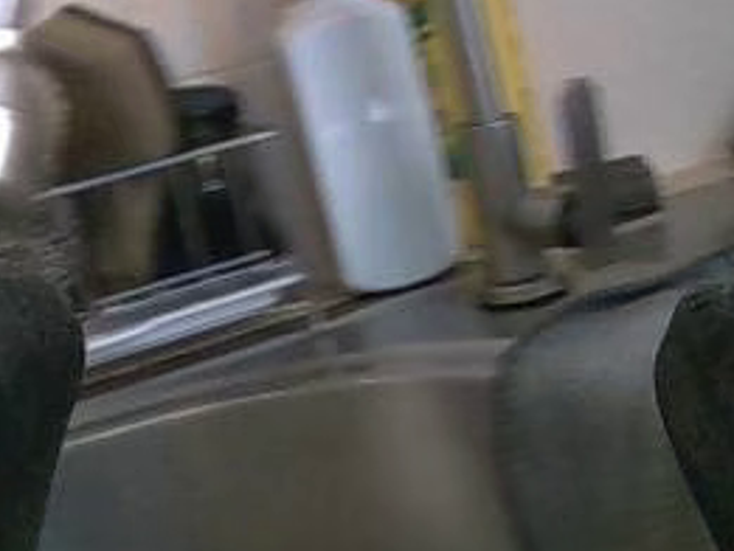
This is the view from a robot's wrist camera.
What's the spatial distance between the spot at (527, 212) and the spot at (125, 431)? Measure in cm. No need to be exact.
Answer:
About 17 centimeters
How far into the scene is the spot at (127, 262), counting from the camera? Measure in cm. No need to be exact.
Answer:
About 46 centimeters
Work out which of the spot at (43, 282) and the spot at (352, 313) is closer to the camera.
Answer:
The spot at (43, 282)
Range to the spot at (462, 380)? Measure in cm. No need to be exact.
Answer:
About 41 centimeters
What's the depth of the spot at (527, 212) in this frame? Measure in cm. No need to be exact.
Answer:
About 44 centimeters
